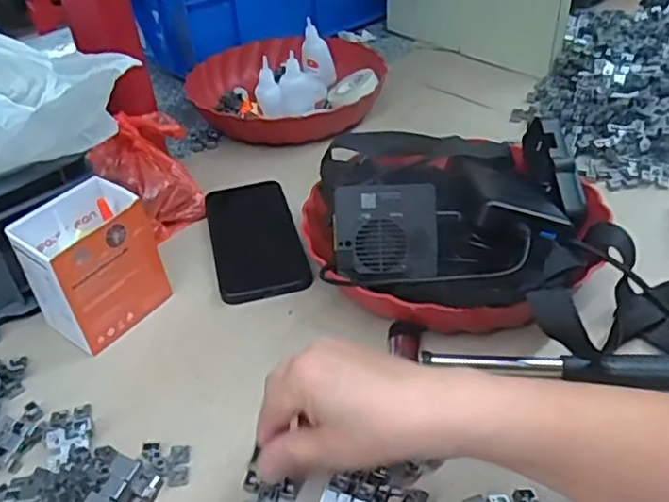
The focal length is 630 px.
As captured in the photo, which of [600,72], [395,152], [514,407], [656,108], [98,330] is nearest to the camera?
[514,407]

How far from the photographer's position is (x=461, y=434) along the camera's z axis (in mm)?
313

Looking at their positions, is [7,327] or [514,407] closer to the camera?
[514,407]

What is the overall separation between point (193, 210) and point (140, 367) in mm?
189

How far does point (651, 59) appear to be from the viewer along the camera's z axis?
747 mm

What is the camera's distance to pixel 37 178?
0.478 m

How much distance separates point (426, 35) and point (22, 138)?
67.1 cm

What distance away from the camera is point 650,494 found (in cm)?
30.2

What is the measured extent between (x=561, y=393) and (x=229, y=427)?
0.218 m

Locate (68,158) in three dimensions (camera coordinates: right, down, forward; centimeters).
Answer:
(-21.0, -7.2, 48.9)

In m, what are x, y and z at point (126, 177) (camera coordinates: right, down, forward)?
(-0.191, -0.067, 0.572)

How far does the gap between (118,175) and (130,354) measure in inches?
6.94

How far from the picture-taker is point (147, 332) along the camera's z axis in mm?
507

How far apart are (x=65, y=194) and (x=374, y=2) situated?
67.9cm

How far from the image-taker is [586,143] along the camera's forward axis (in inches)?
26.31

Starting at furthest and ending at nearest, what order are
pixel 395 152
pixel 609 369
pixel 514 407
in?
pixel 395 152 → pixel 609 369 → pixel 514 407

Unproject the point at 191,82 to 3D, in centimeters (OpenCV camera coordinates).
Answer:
(-18.4, -21.5, 79.7)

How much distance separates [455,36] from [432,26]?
4.4 cm

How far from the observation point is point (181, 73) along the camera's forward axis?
0.922m

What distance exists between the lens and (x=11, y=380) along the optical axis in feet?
1.527

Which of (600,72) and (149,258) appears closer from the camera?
(149,258)

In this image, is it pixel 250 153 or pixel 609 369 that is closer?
pixel 609 369

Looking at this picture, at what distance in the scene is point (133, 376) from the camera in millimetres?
468
